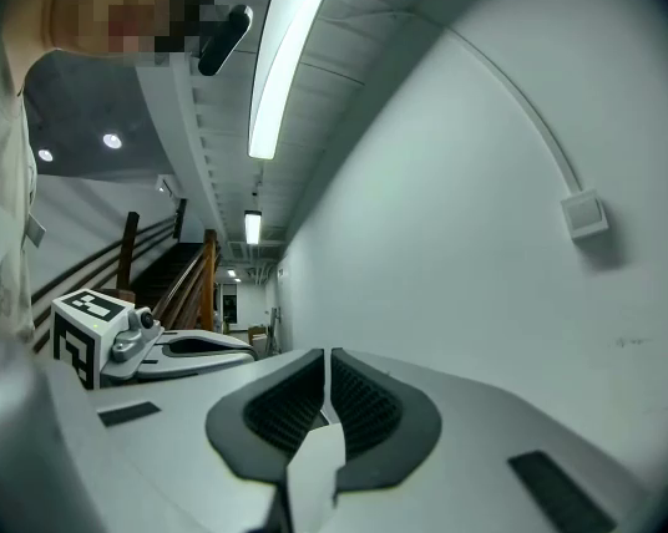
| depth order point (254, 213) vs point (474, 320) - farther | point (254, 213) |
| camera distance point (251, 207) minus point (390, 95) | 6 ft |
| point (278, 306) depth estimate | 12 ft |
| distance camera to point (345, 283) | 4 ft |
